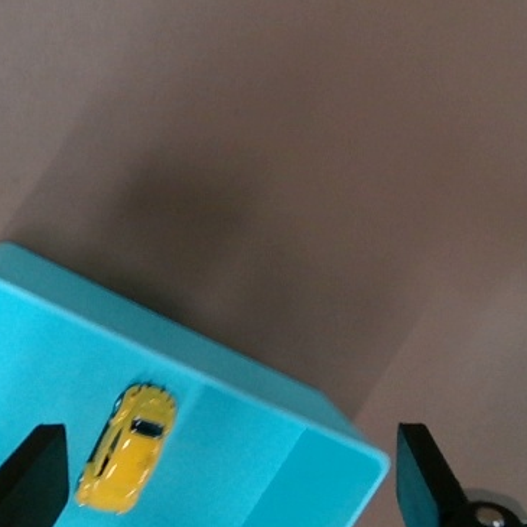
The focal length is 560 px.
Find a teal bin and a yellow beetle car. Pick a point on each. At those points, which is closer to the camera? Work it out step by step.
Teal bin: at (266, 475), depth ≈ 49.5 cm
Yellow beetle car: at (127, 451), depth ≈ 40.8 cm
Comparison: 40.8 < 49.5
Answer: yellow beetle car
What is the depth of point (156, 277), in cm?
42.5
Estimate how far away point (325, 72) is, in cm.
42.9
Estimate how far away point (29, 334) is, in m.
0.404
